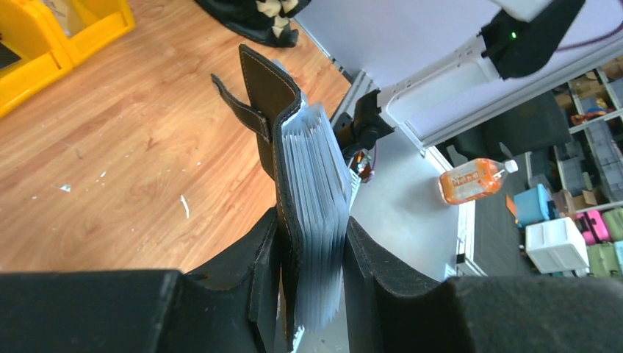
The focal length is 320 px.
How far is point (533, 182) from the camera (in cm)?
463.3
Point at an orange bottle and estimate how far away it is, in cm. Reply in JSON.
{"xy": [472, 182], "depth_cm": 86.5}
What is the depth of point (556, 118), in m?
2.39
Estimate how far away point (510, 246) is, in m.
3.58
